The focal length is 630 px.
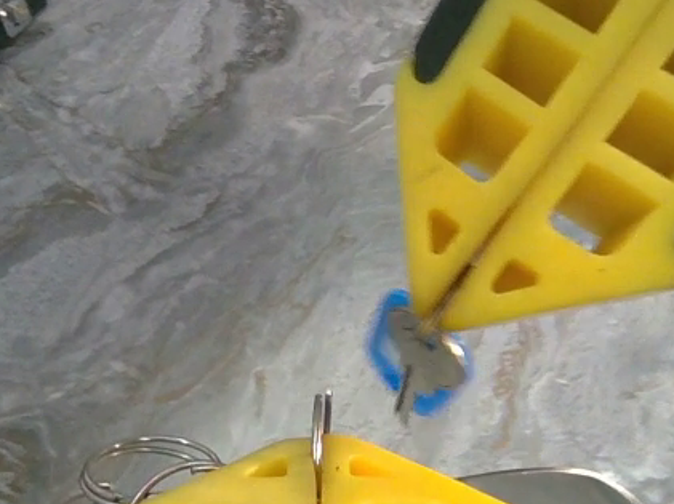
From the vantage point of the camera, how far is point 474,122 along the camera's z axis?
96 mm

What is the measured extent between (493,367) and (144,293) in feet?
0.606

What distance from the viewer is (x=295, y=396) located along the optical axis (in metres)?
0.303

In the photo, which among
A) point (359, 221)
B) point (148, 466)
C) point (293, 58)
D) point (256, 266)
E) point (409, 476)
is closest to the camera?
point (409, 476)

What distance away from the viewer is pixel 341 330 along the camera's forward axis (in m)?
0.326

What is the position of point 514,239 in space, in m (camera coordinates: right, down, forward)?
(0.025, -0.002, 0.090)

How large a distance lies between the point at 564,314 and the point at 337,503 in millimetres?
295

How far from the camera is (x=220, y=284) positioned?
33.8 centimetres

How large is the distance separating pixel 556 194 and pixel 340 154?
0.323 meters

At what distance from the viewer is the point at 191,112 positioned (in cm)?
42.0

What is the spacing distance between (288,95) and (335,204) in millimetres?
105

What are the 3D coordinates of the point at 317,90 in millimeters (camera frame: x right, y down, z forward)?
(-14, -114, 441)

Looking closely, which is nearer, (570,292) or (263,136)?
(570,292)

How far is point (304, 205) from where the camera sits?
37.6 cm

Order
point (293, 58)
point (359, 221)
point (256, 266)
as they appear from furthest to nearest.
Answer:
point (293, 58)
point (359, 221)
point (256, 266)

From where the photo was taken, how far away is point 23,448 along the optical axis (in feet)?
0.912

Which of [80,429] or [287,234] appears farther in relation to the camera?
[287,234]

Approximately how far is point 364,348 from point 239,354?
63 millimetres

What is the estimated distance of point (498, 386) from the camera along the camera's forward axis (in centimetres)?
31.3

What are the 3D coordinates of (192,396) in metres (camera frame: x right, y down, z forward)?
(-0.069, 0.069, 0.299)

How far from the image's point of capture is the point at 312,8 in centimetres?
50.4

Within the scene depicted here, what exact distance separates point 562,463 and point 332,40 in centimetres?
33.6
